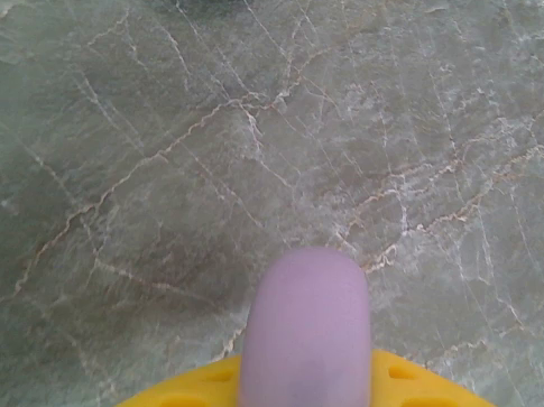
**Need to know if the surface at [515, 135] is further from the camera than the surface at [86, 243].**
yes

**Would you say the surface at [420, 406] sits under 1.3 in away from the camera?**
no

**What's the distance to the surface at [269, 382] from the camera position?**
around 2.3 in

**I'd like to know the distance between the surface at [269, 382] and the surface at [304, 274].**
around 0.7 in

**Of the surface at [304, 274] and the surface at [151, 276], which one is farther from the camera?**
the surface at [151, 276]

